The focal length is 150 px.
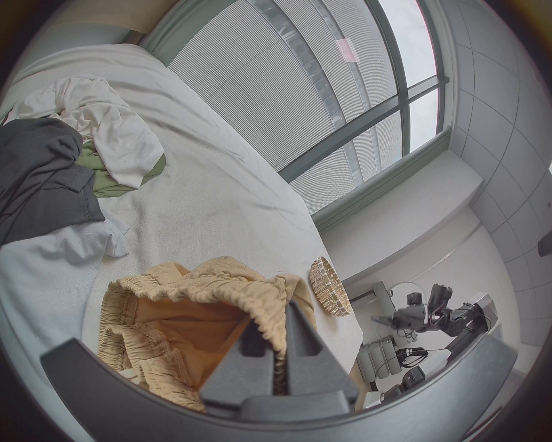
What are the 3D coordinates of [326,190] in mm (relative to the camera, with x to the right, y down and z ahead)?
(607, -367, 1703)

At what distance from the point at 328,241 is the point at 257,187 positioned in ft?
5.617

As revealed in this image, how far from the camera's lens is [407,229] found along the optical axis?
4.965ft

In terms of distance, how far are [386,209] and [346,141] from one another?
45.67 inches

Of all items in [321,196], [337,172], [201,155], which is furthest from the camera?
[321,196]

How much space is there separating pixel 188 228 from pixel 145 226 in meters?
0.080

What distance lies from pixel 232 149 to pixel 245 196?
313 mm

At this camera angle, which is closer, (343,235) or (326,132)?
(326,132)

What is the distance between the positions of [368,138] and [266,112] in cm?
106.4

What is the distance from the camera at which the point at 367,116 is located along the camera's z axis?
1122 mm

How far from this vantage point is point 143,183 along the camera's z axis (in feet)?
0.684

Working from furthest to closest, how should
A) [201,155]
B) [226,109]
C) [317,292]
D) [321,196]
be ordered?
[321,196]
[226,109]
[317,292]
[201,155]

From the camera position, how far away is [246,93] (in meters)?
0.853

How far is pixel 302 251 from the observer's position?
2.268ft

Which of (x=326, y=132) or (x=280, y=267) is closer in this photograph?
(x=280, y=267)

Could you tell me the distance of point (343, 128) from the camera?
123.4 cm

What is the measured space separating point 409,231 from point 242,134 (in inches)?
85.58

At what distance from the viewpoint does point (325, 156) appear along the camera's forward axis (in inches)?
52.22

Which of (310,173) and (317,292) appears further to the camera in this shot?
(310,173)

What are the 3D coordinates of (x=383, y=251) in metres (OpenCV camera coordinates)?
(1.381, 0.385, 1.619)

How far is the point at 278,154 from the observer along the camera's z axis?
1.334 m

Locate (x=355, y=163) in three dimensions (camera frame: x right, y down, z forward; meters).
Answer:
(0.895, -0.646, 1.488)

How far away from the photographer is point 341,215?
6.317 ft
